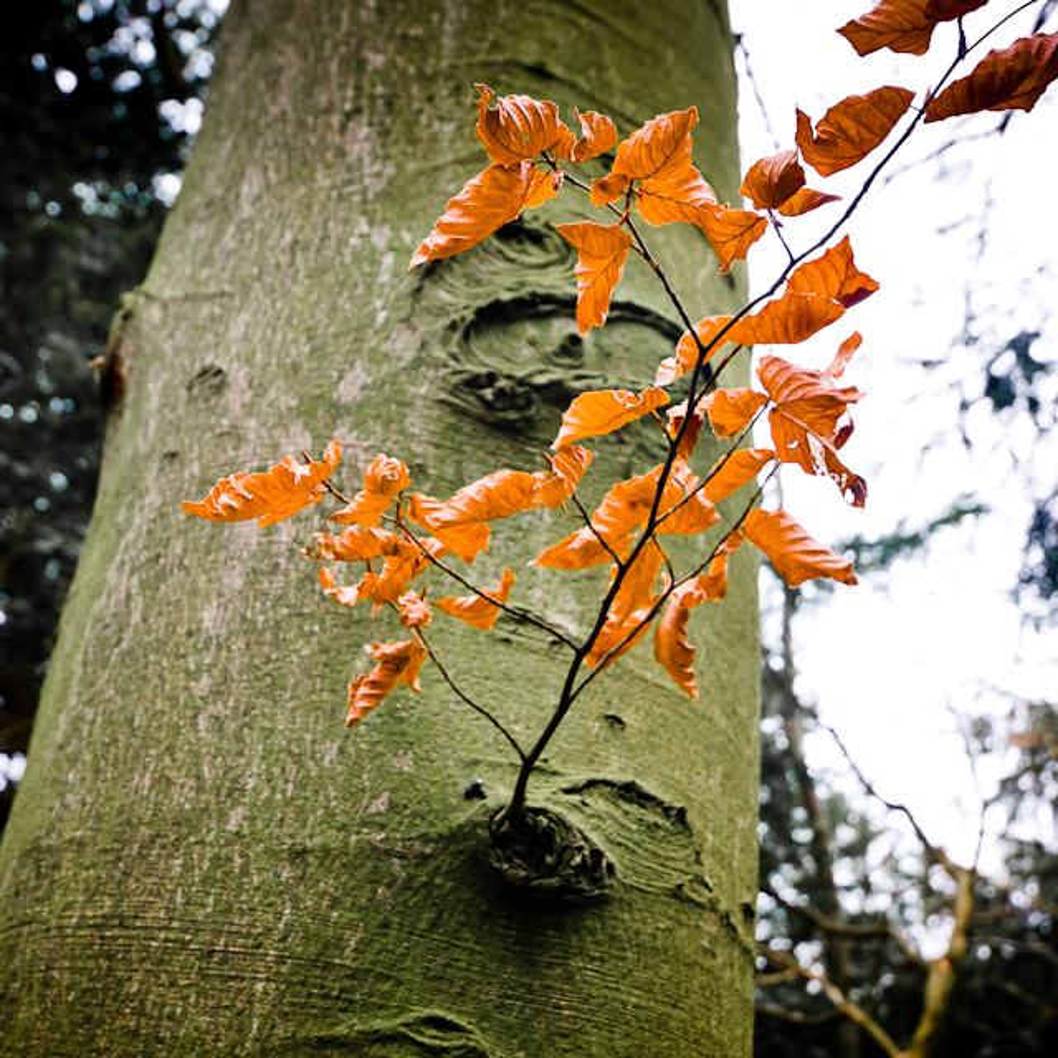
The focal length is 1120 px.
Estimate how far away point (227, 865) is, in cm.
55.8
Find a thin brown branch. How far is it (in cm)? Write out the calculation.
Pixel: (485, 594)
Opposite edges: (387, 519), (576, 648)
Apparent span = sqrt((576 - 387)^2 + (648 - 519)^2) = 229 px
Physical span ≈ 10.5 cm
Depth = focal length * physical span / apparent span = 1120 * 10.5 / 229 = 51.4 cm
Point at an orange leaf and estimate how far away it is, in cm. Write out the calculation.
Pixel: (268, 491)
Opposite edges: (185, 513), (338, 463)
Apparent span = sqrt((338 - 185)^2 + (513 - 463)^2) = 161 px
Physical span ≈ 7.0 cm
Depth = focal length * physical span / apparent span = 1120 * 7.0 / 161 = 48.7 cm
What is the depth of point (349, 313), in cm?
71.2
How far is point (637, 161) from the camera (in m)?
0.441
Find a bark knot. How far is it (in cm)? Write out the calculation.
Pixel: (549, 858)
Opposite edges: (490, 834), (614, 881)
Apparent span = sqrt((614 - 490)^2 + (881 - 834)^2) = 133 px
Physical span ≈ 6.6 cm
Depth = focal length * physical span / apparent span = 1120 * 6.6 / 133 = 55.6 cm
